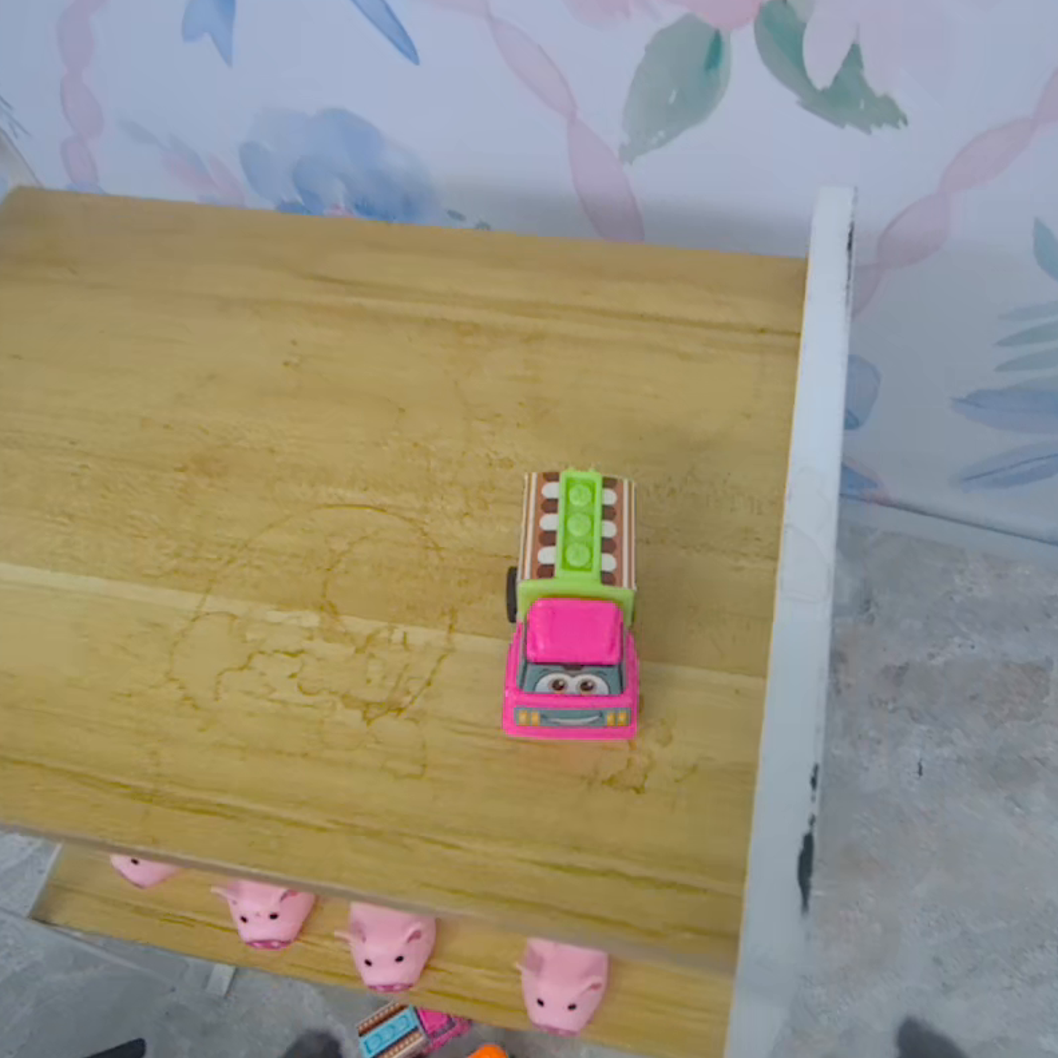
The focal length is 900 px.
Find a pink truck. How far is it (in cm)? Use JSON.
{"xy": [575, 677], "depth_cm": 18.8}
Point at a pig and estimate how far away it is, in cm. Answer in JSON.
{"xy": [397, 950], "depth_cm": 32.7}
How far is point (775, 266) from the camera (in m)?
0.280
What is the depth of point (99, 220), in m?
0.307
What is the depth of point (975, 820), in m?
0.525
